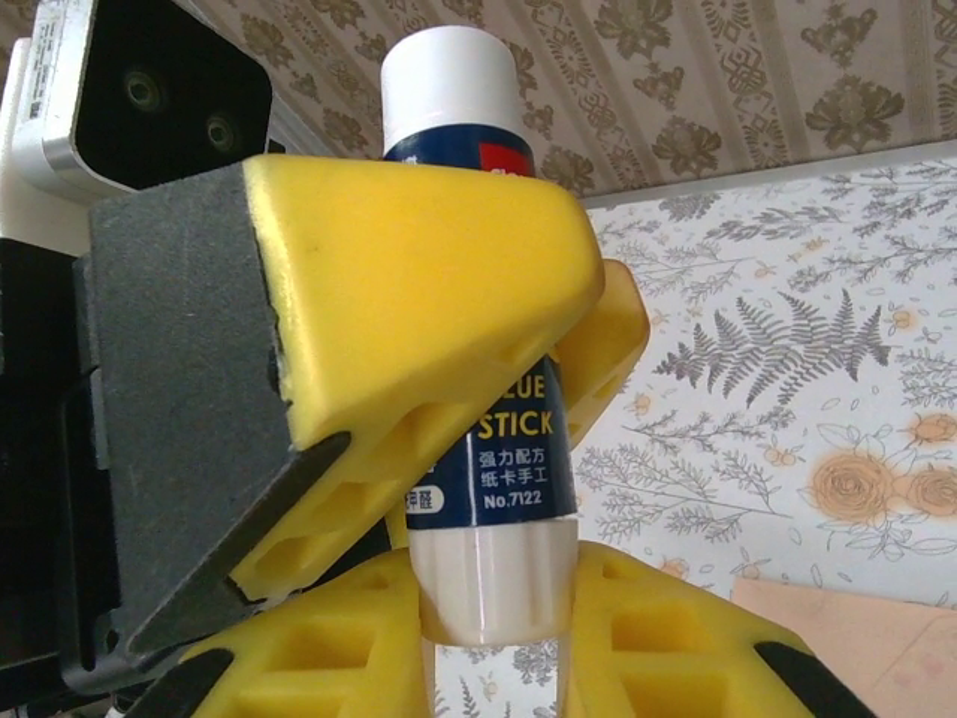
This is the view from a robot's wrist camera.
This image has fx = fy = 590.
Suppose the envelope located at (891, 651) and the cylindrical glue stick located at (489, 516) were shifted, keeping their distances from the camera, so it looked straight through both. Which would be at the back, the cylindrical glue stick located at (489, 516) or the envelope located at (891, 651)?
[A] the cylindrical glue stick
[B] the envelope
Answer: [B] the envelope
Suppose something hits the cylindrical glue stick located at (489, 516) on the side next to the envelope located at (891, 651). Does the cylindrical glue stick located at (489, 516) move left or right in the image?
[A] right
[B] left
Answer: [B] left
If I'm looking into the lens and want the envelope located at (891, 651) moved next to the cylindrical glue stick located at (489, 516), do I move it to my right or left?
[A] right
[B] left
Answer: [A] right
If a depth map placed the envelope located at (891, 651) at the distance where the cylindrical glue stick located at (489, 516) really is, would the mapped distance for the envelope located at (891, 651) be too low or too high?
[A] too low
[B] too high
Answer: [A] too low
